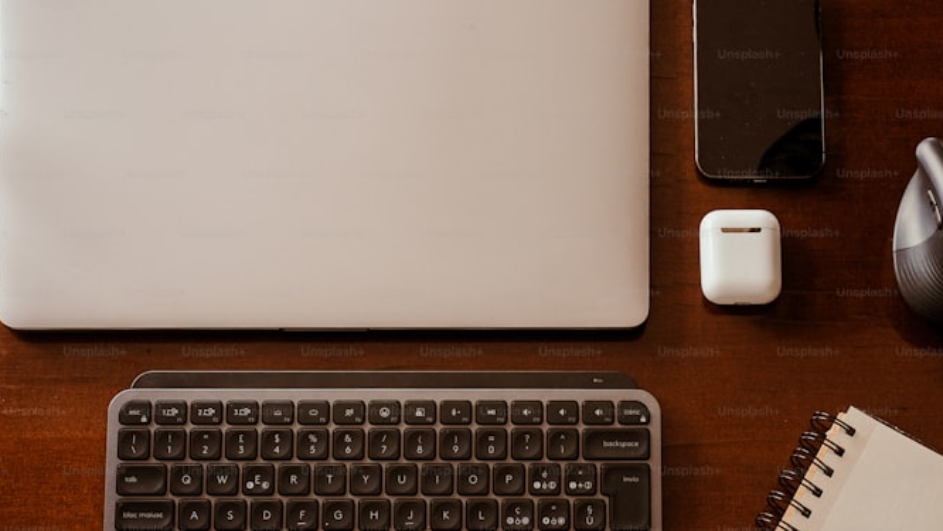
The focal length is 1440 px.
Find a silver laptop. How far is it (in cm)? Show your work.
Pixel: (324, 122)
Opposite edges: (2, 122), (647, 122)
Size in the image = 647 - 2 = 645 px
Actual size ~ 35.9 cm
Distance = focal length * actual size / size in the image = 1440 * 35.9 / 645 = 80.1 cm
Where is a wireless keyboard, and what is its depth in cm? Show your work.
Pixel: (381, 494)
Opposite edges: (105, 494), (657, 494)
Size in the image = 657 - 105 = 552 px
Actual size ~ 30.0 cm
Distance = focal length * actual size / size in the image = 1440 * 30.0 / 552 = 78.3 cm
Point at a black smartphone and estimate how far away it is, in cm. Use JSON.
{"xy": [756, 58], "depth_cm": 81.9}
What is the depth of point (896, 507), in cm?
77.1
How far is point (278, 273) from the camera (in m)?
0.795
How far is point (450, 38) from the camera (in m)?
0.807
